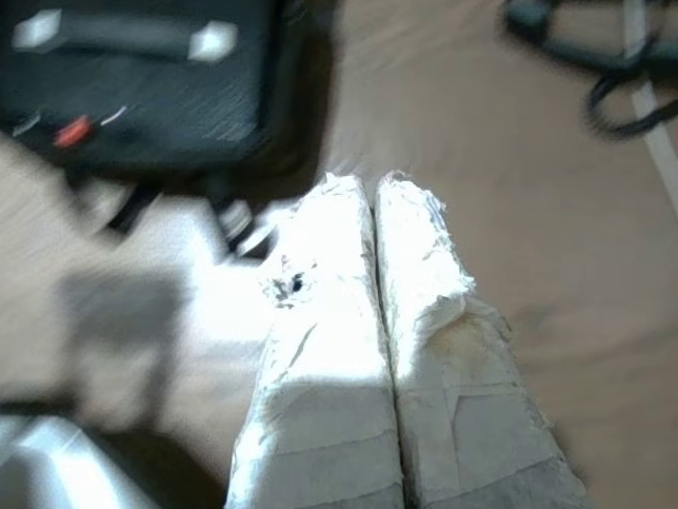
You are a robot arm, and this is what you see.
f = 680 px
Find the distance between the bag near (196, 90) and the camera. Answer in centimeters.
62.5cm
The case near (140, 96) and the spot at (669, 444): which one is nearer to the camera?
the case near (140, 96)
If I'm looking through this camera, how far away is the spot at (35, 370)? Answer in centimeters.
75.1cm
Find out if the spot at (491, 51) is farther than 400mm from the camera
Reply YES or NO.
YES
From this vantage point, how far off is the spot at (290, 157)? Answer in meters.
0.728m
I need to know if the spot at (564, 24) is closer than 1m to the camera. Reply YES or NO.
YES
